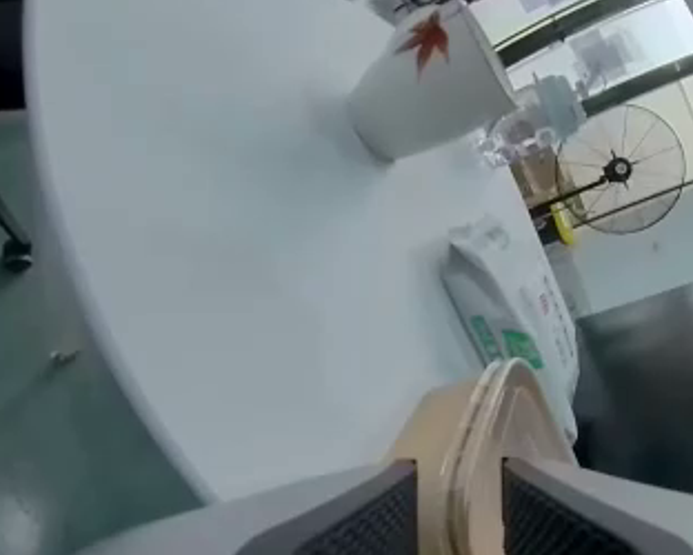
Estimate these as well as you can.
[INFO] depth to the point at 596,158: 2.1 m.
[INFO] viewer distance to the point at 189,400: 0.1 m.
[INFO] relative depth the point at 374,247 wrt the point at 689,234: -1.5 m.
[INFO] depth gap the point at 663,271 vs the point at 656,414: 1.6 m.
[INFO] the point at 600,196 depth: 2.0 m.
